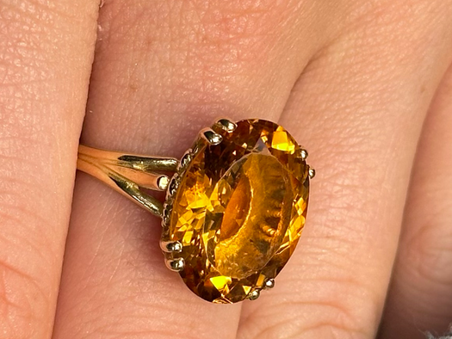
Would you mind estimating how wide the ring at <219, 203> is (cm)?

approximately 2.0 cm

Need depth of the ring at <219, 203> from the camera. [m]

approximately 0.138 m

